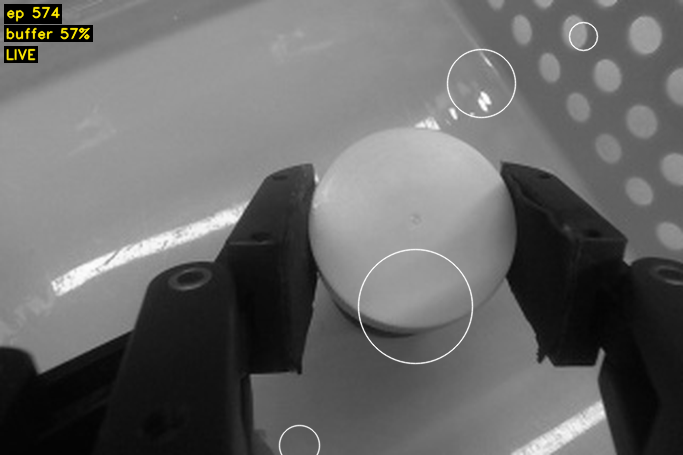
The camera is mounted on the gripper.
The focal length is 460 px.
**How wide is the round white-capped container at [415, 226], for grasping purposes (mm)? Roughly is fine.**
38

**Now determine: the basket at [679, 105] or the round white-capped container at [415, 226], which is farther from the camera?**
basket

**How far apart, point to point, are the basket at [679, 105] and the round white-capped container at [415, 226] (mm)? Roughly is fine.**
73

